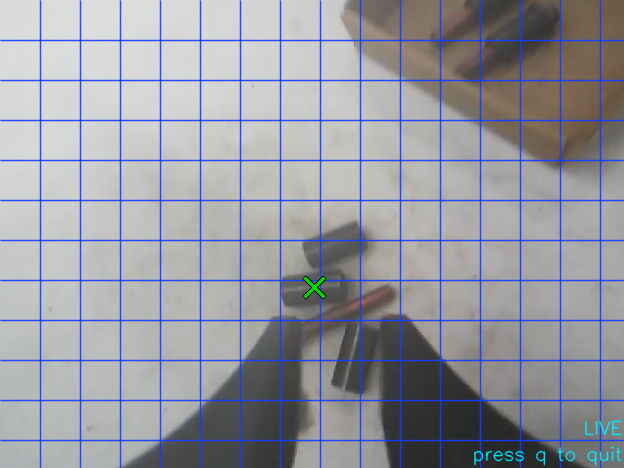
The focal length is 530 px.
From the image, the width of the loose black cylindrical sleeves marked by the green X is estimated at 2 centimeters.
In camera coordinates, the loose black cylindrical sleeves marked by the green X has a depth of 29 centimeters.
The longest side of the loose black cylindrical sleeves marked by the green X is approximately 4 centimeters.
